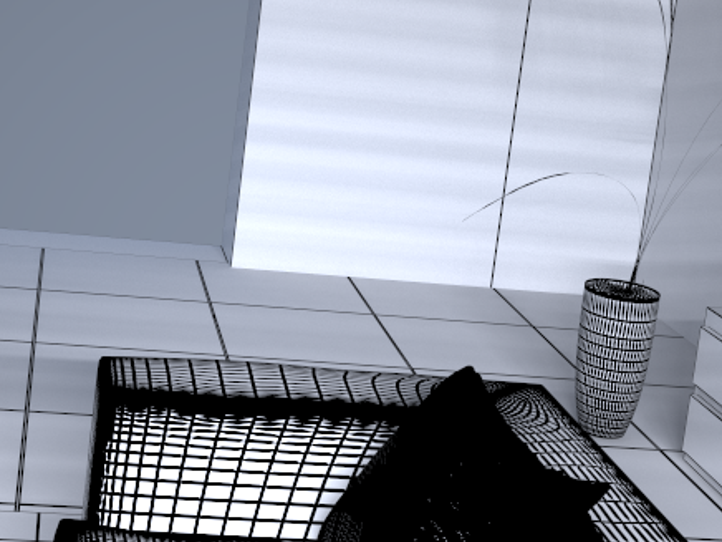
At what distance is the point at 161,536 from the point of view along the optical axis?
8.69ft

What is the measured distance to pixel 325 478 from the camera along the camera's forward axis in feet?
8.82

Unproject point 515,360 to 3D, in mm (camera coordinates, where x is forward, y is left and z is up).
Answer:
(5051, -522, -295)

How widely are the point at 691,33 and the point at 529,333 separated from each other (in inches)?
53.7

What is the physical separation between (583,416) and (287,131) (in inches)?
73.6

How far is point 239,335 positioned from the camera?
16.1ft

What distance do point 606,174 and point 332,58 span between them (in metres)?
1.24

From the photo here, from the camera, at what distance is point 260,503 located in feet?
8.79

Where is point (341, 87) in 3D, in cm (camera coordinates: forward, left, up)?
(567, 7, 72)

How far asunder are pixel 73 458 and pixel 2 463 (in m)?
0.18

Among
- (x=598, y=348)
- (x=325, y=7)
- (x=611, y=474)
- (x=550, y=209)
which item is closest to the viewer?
(x=611, y=474)

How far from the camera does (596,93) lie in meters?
5.88

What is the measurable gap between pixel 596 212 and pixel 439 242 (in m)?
0.66

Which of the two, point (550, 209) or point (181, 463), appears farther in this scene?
point (550, 209)

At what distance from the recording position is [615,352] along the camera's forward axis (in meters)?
4.26

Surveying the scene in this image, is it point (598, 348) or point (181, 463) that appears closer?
point (181, 463)

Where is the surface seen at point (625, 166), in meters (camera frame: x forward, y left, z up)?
(5.98, -1.07, 0.43)

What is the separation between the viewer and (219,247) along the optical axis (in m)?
6.08

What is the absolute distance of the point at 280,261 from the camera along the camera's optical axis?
19.1 feet

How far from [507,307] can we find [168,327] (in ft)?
4.82

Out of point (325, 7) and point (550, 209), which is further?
point (550, 209)

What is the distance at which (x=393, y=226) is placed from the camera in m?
5.86

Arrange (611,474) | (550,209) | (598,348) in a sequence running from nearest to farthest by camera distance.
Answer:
1. (611,474)
2. (598,348)
3. (550,209)
